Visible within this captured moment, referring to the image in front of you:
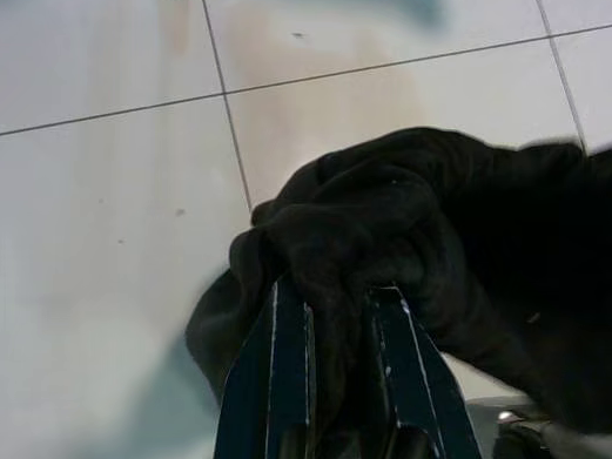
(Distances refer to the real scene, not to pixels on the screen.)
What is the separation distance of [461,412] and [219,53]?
77.7 cm

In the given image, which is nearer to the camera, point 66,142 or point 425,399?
point 425,399

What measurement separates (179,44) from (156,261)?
350mm

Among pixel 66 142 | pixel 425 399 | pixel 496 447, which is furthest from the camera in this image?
pixel 66 142

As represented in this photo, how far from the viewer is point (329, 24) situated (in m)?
0.803

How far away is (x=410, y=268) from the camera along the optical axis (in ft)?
0.331

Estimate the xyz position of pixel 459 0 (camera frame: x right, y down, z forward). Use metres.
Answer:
(0.276, -0.413, 0.843)

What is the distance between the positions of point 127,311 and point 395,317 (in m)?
0.678

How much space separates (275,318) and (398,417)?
2.5 centimetres

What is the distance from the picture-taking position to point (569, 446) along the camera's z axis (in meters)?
0.341

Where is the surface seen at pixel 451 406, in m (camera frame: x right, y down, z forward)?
(0.021, 0.026, 0.071)

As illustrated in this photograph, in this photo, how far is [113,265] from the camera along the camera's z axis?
699mm

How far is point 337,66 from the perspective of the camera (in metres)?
0.796

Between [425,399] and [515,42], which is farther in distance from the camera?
[515,42]

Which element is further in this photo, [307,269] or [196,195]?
[196,195]

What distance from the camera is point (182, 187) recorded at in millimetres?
729

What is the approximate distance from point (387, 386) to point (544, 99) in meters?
0.918

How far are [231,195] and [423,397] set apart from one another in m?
0.687

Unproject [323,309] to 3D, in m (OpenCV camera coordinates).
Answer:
(0.003, 0.014, 0.084)

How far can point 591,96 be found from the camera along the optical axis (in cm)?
86.4

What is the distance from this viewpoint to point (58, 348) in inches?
26.58

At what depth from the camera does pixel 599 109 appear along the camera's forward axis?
2.833 feet

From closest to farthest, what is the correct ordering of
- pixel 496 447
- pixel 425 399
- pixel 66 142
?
pixel 425 399
pixel 496 447
pixel 66 142
